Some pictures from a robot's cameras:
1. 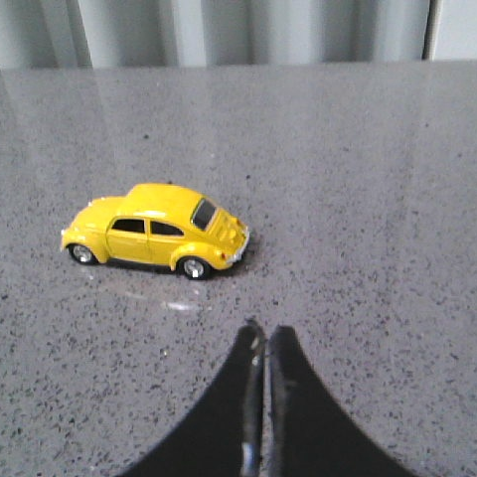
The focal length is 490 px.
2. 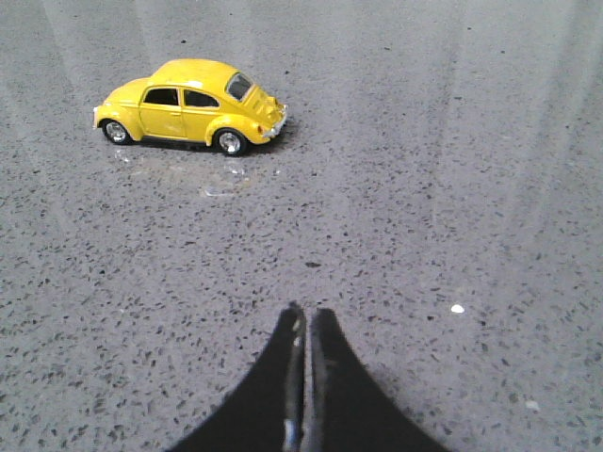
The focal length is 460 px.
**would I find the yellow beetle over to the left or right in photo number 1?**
left

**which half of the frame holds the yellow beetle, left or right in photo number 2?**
left

